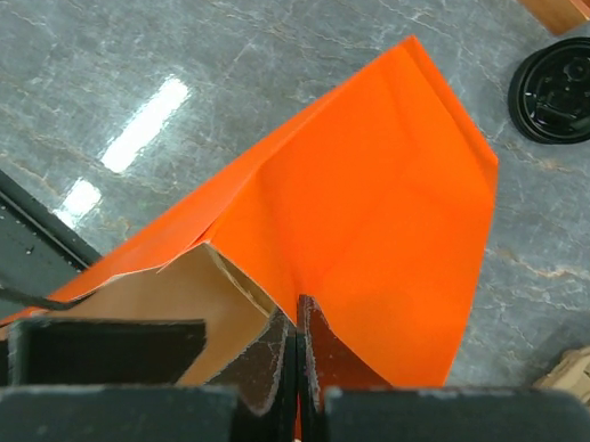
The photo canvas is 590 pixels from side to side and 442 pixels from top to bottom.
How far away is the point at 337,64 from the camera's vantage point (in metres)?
0.428

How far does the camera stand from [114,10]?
1.365 feet

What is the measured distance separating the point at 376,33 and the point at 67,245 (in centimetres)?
35.9

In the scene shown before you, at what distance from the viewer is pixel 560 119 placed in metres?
0.404

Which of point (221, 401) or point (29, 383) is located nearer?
point (221, 401)

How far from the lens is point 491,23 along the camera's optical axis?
16.93 inches

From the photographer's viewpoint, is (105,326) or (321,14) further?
(321,14)

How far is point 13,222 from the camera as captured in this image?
42.9cm

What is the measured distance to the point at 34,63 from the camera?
0.417m

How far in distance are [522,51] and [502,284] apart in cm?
23.2

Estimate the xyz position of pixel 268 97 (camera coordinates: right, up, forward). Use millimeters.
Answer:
(-25, 117, 428)

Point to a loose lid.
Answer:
[570,89]

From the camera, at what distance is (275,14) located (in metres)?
0.422

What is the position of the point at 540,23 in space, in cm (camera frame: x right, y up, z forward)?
(23.7, 19.1, 43.1)

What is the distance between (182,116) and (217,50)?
2.74 inches

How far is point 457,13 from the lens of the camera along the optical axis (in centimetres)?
42.8

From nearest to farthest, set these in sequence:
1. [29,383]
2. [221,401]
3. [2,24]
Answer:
1. [221,401]
2. [29,383]
3. [2,24]

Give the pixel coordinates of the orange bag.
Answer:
(374, 218)

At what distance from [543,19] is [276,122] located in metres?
0.273
